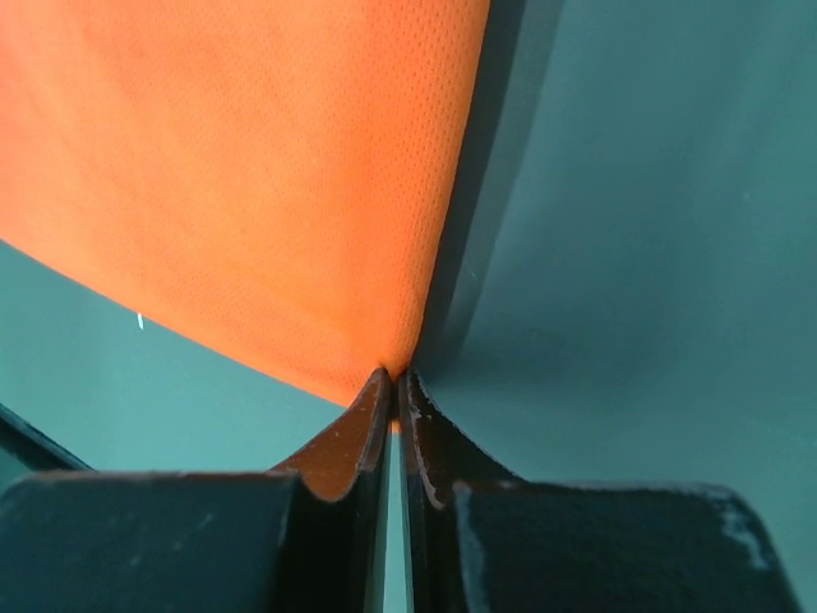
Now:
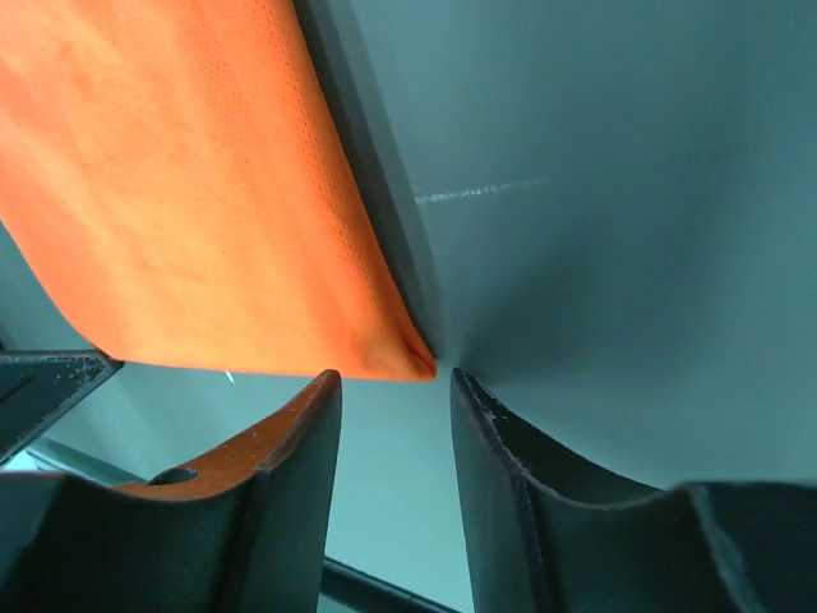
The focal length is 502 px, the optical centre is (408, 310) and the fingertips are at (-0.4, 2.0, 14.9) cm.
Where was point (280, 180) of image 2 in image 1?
[363, 224]
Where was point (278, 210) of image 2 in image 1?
[342, 242]
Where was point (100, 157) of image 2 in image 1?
[122, 42]
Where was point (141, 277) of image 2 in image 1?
[96, 182]
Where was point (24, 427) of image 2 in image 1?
out of view
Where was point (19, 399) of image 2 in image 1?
out of view
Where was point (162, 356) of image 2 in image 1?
[68, 266]
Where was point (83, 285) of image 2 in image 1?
out of view
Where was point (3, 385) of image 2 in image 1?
out of view
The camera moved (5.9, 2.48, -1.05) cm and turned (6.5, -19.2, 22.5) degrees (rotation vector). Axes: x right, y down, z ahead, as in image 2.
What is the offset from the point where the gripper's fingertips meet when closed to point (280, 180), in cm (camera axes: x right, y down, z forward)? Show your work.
In image 1: (363, 224)
Lens distortion: small
With the camera's turn undone = (363, 224) rotated by (-6.5, 19.2, -22.5) degrees = (510, 271)
Disparity in x = 510 − 280 = 230 px
Pixels from centre = 510 − 408 = 102 px
Depth = (focal length × move right − pixels from centre × move ahead) / disparity = (502 × 5.9 − 102 × (-1.05)) / 230 = (2961.8 − (-107.1)) / 230 = 3068.9 / 230 = 13.3 cm
Right of the camera = (x − centre x) × depth / focal length = (280 − 408) × 13.3 / 502 = -3.4 cm
Down from the camera = (y − centre y) × depth / focal length = (180 − 310) × 13.3 / 502 = -3.4 cm
Offset = (right, down, depth) − fingertips = (-3.4, -3.4, 13.3) − (-0.4, 2.0, 14.9) = (-3.0, -5.4, -1.6) cm
Between the fingers? no
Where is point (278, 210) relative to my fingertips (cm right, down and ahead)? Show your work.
In image 1: (342, 242)
Lens distortion: small
With the camera's turn undone = (342, 242) rotated by (-6.5, 19.2, -22.5) degrees = (498, 296)
Disparity in x = 498 − 278 = 220 px
Pixels from centre = 498 − 408 = 90 px
Depth = (focal length × move right − pixels from centre × move ahead) / disparity = (502 × 5.9 − 90 × (-1.05)) / 220 = (2961.8 − (-94.5)) / 220 = 3056.3 / 220 = 13.9 cm
Right of the camera = (x − centre x) × depth / focal length = (278 − 408) × 13.9 / 502 = -3.6 cm
Down from the camera = (y − centre y) × depth / focal length = (210 − 310) × 13.9 / 502 = -2.8 cm
Offset = (right, down, depth) − fingertips = (-3.6, -2.8, 13.9) − (-0.4, 2.0, 14.9) = (-3.2, -4.8, -1.0) cm
Between the fingers? no
